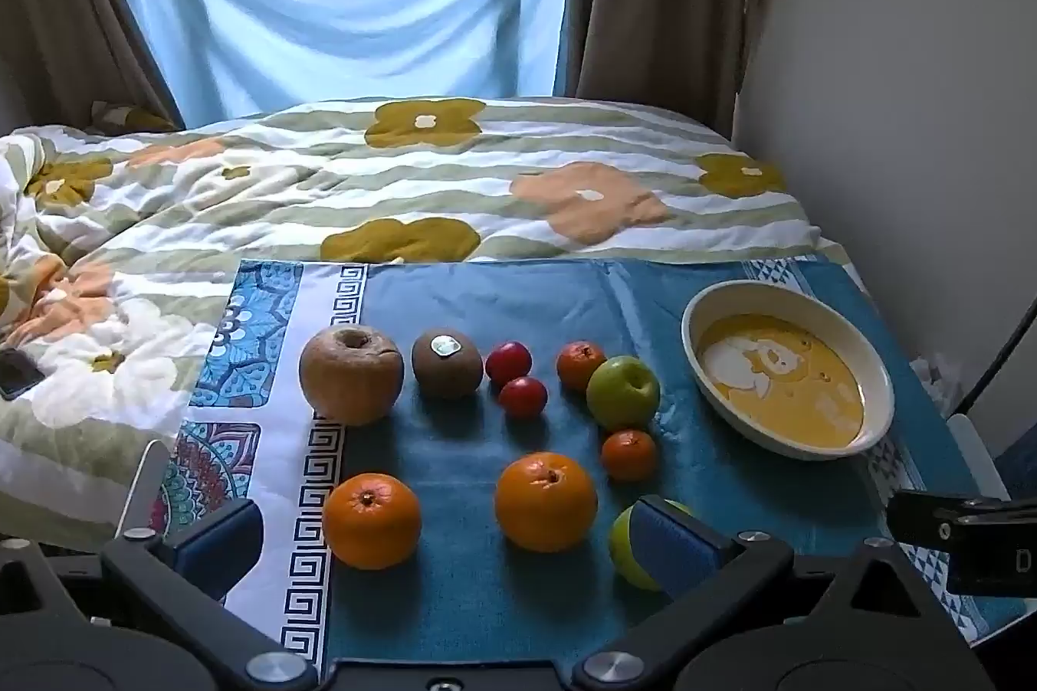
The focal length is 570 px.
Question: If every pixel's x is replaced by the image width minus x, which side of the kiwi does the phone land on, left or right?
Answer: right

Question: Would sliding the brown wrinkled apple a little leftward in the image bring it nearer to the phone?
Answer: yes

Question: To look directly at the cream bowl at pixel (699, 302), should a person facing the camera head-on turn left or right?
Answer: left

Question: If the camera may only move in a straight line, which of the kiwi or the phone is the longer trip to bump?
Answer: the phone

